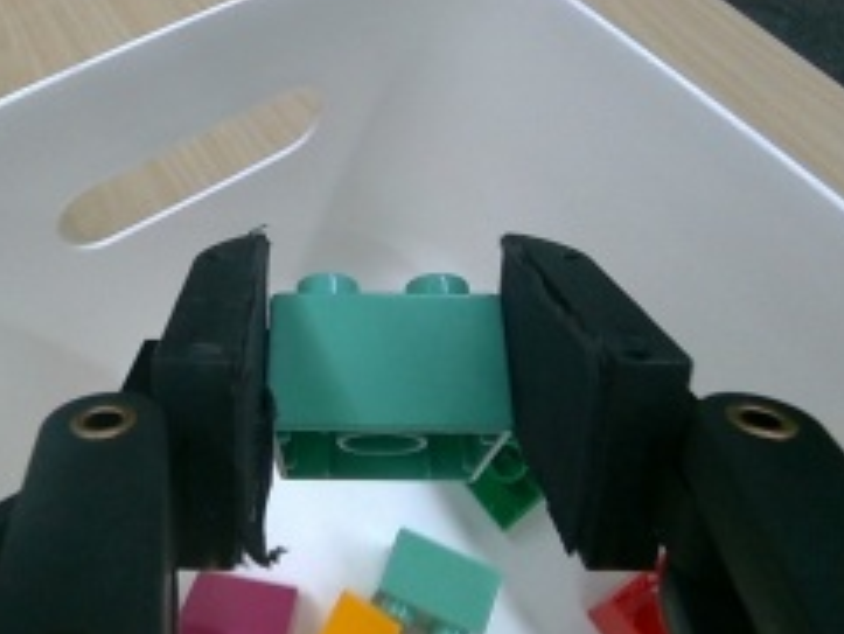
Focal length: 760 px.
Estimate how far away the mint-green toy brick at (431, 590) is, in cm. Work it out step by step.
Physical size ≈ 3.1 cm
Edge pixels: (386, 571), (489, 616)
Apparent size = √((489 - 386)² + (616 - 571)²) = 112 px
Distance = focal length × physical size / apparent size = 760 × 3.1 / 112 = 21.0 cm
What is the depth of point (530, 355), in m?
0.09
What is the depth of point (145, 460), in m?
0.06
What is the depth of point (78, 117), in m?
0.18
